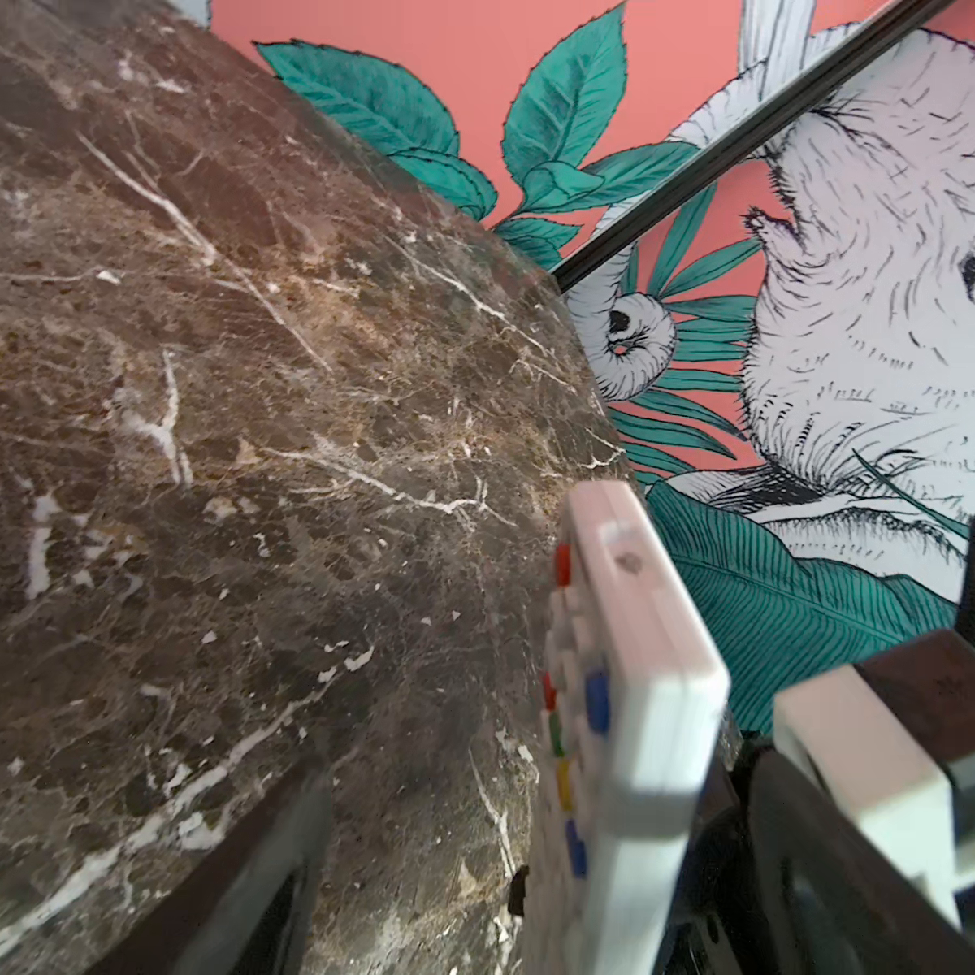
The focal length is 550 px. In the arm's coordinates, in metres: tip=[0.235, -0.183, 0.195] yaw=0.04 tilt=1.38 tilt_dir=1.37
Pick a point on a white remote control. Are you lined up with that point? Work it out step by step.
White remote control: pixel (636, 682)
Spot straight below the gripper: (80, 923)
Offset right in the image ≈ -0.021 m (as if seen from straight overhead; perspective puts the point's pixel right of the landing spot)
Offset up in the image ≈ -0.001 m
Image right, in the arm's axes = (cos(yaw), sin(yaw)) = (cos(0.04), sin(0.04)) = (0.999, 0.040)
Image up, in the arm's axes = (-sin(yaw), cos(yaw)) = (-0.040, 0.999)
Move = offset right × image right + offset up × image up = -0.021 × (0.999, 0.040) + (-0.001) × (-0.040, 0.999) = (-0.021, -0.002) m
Target = tip + move = (0.235, -0.183) + (-0.021, -0.002) = (0.214, -0.185) m
Length of the move = √((-0.021)² + (-0.002)²) = 0.021 m
Lined up (within 0.02 m)? 0.021 ≥ 0.02, so no
